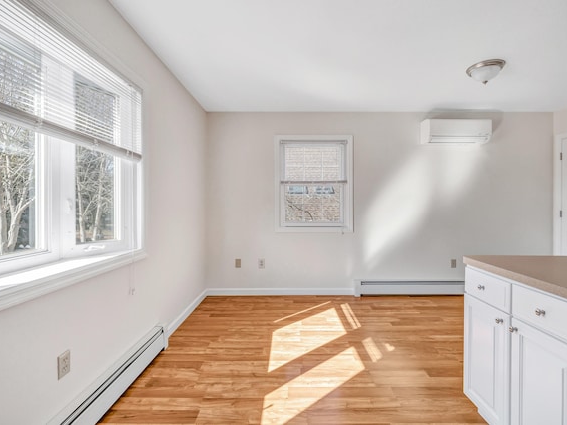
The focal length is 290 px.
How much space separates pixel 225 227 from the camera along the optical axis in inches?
150

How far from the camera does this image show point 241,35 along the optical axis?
2.10 metres

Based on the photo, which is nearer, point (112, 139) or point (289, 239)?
point (112, 139)

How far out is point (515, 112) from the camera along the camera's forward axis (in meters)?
3.74

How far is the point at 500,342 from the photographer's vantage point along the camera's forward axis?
1.40 metres

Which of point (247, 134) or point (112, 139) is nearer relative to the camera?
point (112, 139)

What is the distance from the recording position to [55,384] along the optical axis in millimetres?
1370

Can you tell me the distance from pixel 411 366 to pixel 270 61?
266 centimetres

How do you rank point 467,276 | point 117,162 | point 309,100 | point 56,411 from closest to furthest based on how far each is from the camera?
point 56,411 → point 467,276 → point 117,162 → point 309,100

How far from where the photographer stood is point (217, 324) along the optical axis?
2882 millimetres

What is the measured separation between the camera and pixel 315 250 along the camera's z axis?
3.79 metres

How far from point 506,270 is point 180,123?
2872 mm

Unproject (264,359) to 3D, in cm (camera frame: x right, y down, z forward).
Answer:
(-15, 112, 221)

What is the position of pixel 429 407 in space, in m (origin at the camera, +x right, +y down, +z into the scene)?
(0.86, 1.15, 1.69)

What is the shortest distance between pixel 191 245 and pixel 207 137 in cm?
146

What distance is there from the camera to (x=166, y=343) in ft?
7.85

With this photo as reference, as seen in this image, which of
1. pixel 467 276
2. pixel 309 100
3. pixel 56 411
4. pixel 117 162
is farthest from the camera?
pixel 309 100

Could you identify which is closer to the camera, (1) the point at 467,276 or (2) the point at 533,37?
(1) the point at 467,276

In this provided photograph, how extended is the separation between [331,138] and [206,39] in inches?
79.9

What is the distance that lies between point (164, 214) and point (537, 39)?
3.24m

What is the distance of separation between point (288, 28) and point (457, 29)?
3.89ft

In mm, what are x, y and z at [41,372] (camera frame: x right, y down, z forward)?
(-1064, 705, 1296)

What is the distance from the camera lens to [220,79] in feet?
9.32
